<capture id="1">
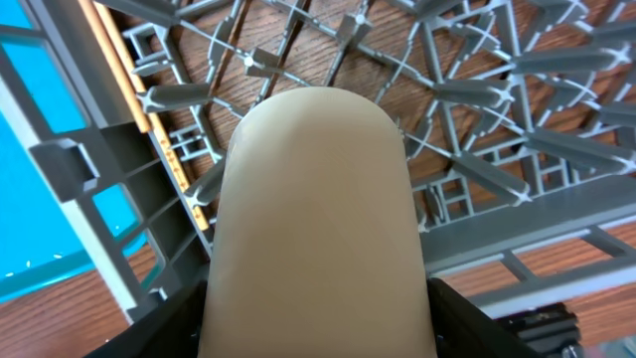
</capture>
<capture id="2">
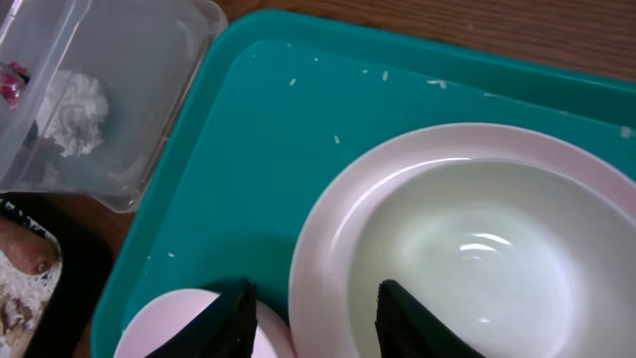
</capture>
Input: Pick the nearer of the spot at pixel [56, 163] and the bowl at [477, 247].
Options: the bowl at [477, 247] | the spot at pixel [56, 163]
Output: the bowl at [477, 247]
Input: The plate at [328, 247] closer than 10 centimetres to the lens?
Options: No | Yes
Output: No
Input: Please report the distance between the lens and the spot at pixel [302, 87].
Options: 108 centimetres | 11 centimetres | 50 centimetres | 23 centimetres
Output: 23 centimetres
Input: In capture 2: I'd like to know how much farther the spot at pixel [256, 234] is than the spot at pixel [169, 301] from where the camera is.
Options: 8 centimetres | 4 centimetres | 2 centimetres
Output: 4 centimetres
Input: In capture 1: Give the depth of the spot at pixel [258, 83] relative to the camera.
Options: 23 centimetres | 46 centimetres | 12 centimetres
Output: 23 centimetres
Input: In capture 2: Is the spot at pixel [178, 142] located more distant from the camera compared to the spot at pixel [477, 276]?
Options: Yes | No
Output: Yes
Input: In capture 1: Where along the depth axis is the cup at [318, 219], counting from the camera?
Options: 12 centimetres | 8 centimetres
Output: 8 centimetres
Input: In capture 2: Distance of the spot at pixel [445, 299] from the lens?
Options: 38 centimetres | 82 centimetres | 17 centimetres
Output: 17 centimetres
